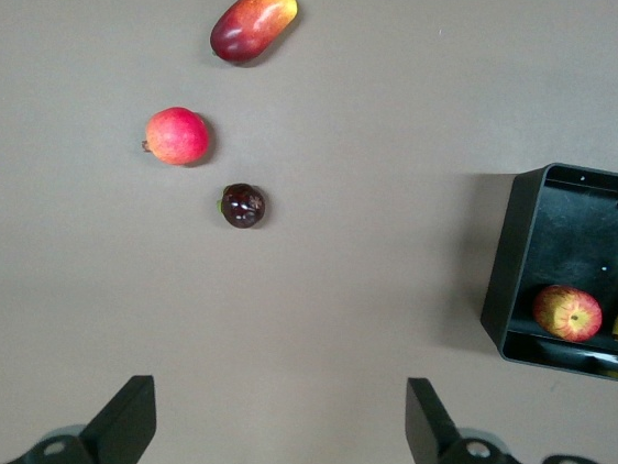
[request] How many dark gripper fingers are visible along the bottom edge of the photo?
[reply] Two gripper fingers.
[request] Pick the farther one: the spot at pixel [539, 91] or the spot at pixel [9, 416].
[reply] the spot at pixel [9, 416]
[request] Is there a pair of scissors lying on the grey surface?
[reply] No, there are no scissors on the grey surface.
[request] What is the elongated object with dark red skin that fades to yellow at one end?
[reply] It appears to be a mango.
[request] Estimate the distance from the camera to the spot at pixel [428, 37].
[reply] around 57.2 centimetres
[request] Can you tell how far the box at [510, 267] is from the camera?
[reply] around 52.9 centimetres
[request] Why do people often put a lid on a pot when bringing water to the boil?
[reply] A lid traps heat and steam, which helps the water boil sooner.
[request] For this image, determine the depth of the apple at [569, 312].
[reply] around 53.7 centimetres
